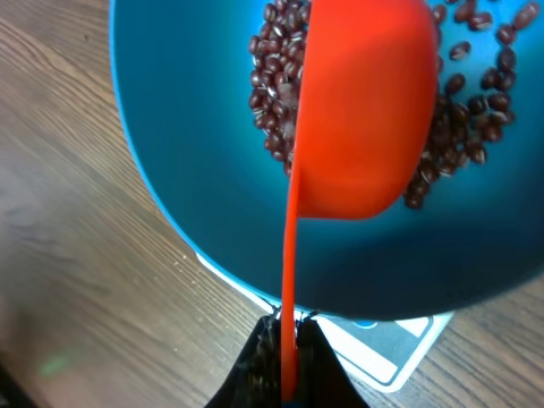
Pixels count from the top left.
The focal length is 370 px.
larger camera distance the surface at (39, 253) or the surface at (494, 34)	the surface at (39, 253)
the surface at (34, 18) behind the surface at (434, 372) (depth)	5.2 inches
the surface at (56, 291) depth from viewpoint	14.7 inches
